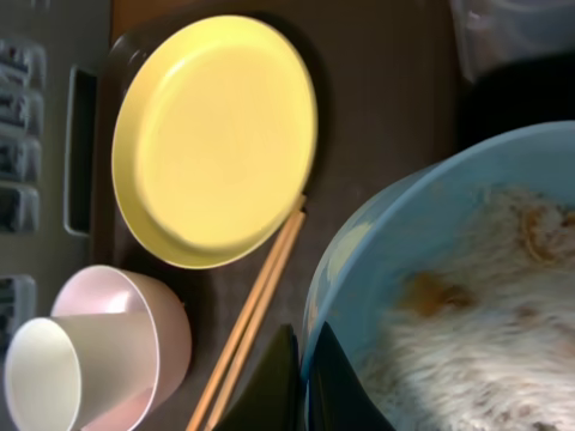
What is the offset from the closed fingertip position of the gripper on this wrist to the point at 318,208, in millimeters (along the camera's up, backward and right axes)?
(39, -162, 18)

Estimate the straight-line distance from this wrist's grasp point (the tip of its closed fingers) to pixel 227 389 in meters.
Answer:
0.21

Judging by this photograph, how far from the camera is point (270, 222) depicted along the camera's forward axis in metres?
0.27

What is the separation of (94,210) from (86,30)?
6.52 inches

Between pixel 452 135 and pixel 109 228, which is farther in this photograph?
pixel 109 228

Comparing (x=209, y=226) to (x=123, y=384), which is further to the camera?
(x=209, y=226)

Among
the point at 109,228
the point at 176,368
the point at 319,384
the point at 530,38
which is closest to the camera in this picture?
the point at 319,384

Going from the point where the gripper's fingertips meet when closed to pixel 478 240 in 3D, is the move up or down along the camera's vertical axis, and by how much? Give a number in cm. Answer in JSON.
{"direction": "up", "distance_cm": 2.7}

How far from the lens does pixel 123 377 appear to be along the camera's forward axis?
253mm

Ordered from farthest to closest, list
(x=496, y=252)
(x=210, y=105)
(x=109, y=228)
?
(x=109, y=228), (x=210, y=105), (x=496, y=252)

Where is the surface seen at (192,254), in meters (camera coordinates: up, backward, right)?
(-0.029, -0.293, -0.071)

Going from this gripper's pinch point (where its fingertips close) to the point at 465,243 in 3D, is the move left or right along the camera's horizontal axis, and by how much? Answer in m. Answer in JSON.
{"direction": "right", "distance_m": 0.052}

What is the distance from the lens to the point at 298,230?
0.859ft

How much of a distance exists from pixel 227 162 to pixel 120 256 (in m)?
0.14

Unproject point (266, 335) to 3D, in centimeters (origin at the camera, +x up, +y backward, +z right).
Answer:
(-8.3, -26.8, -1.4)

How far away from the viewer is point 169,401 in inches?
11.99

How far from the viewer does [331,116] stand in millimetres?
257

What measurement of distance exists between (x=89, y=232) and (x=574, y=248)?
34.9 cm

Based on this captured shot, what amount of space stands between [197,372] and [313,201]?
158mm

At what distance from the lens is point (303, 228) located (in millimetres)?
261

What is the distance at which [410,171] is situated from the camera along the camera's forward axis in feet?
0.76

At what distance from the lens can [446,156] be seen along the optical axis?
0.22 metres

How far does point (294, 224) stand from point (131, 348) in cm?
13.7

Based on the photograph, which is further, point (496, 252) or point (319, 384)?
point (496, 252)

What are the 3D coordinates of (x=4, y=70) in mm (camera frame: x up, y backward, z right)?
(112, -300, -218)

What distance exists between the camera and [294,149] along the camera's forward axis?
26.0cm
